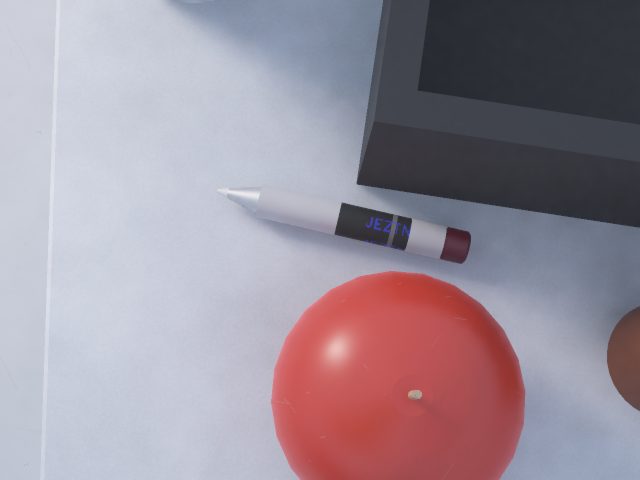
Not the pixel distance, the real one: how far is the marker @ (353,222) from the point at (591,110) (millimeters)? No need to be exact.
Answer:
106 mm
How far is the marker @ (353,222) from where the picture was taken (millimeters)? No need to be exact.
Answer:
321 mm
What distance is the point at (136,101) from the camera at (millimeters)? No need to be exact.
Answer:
341 mm
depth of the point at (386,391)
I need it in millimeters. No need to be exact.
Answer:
248 mm
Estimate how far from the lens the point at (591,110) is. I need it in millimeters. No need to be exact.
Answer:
343 mm
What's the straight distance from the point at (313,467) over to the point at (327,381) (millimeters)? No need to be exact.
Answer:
27 mm
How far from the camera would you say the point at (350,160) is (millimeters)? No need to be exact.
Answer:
339 mm
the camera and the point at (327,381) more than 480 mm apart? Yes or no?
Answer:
no
